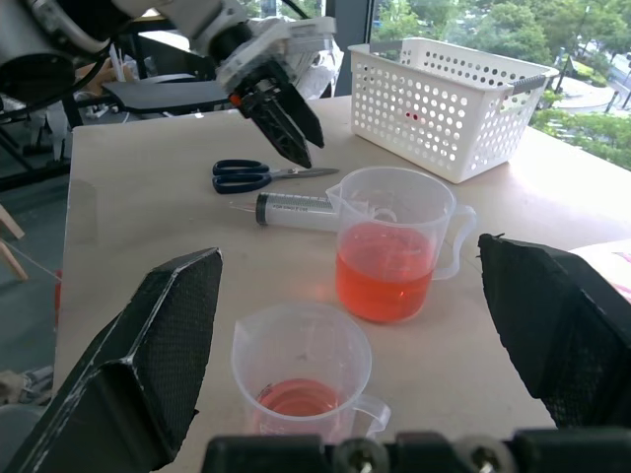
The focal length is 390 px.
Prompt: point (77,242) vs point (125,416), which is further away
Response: point (77,242)

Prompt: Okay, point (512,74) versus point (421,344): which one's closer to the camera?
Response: point (421,344)

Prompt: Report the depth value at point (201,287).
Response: 8.5 centimetres

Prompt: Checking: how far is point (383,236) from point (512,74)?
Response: 40.9 centimetres

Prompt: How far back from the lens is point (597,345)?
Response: 6.0 centimetres

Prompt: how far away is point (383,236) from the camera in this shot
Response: 28.5 centimetres

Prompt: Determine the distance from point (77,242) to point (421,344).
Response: 35.6 centimetres

